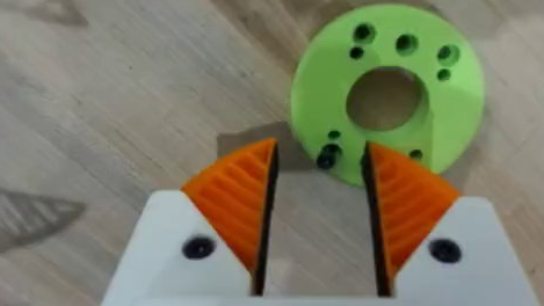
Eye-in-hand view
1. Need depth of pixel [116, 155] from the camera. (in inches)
Roughly 9.2in from the viewpoint.
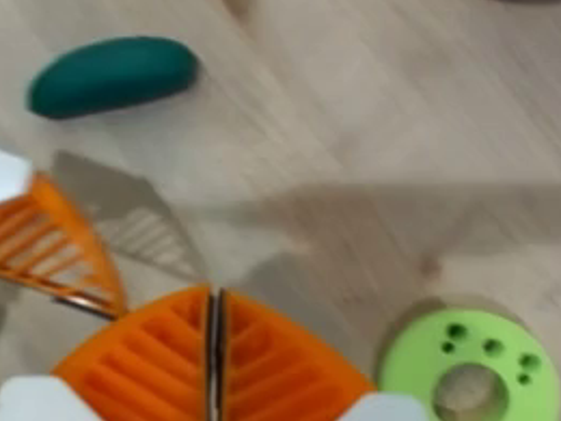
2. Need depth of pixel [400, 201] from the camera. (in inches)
Roughly 16.8in from the viewpoint.
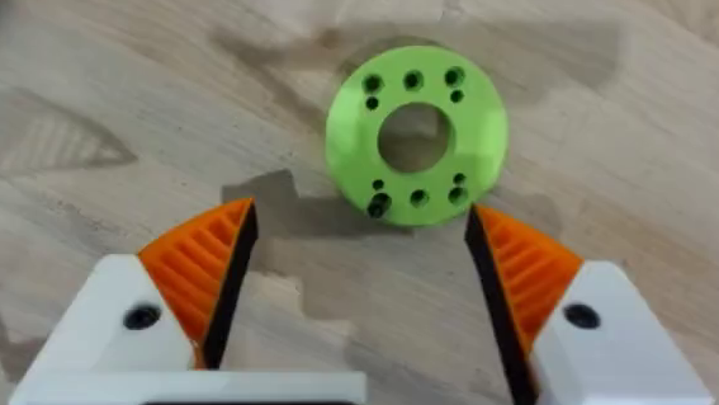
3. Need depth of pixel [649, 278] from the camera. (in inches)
Roughly 10.8in from the viewpoint.
